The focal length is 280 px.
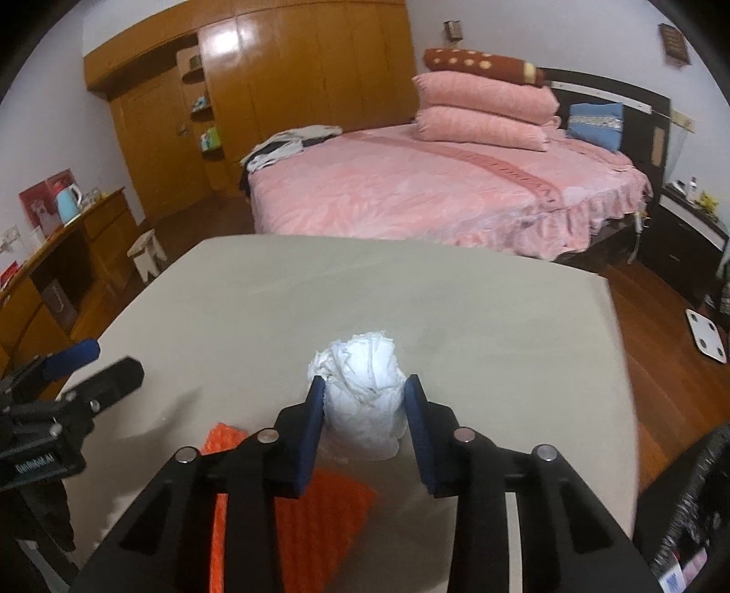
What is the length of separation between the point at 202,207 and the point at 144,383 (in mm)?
3222

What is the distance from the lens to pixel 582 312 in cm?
19.3

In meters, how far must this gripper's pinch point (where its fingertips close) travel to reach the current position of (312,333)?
0.102

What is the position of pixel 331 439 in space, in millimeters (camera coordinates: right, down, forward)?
(-15, 58, 116)

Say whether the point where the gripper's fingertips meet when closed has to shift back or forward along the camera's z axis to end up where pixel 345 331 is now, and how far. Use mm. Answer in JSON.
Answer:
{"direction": "forward", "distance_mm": 88}

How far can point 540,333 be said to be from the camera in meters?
0.186

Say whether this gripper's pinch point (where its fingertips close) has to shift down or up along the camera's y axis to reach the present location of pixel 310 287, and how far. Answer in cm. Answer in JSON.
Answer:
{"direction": "up", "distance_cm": 5.9}

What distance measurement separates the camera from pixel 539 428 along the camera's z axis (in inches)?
5.24

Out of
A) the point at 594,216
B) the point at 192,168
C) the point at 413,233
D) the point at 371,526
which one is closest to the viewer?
the point at 371,526

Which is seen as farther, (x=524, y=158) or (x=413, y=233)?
(x=524, y=158)

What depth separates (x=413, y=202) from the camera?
1.735ft

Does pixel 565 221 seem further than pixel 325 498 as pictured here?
Yes

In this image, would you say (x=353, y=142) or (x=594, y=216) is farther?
(x=353, y=142)

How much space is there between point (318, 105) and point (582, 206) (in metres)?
2.778

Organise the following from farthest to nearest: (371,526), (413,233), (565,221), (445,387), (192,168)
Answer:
1. (192,168)
2. (565,221)
3. (413,233)
4. (445,387)
5. (371,526)

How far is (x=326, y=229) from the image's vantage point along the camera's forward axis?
1.573 feet

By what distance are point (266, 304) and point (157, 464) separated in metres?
0.175

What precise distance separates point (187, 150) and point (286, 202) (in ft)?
9.972

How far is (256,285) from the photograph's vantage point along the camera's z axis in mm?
284

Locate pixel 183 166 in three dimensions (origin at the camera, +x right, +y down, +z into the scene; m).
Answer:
(-2.141, -1.700, 2.460)

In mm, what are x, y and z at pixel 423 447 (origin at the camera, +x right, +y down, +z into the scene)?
(18, 43, 80)

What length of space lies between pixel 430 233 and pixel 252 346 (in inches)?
15.16

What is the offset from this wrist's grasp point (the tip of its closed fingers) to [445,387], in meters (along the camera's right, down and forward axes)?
(0.050, 0.012, 0.038)

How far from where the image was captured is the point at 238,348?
0.714 ft

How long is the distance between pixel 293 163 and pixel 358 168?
0.410 metres

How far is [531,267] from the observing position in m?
0.246

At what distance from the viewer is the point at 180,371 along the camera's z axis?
204 millimetres
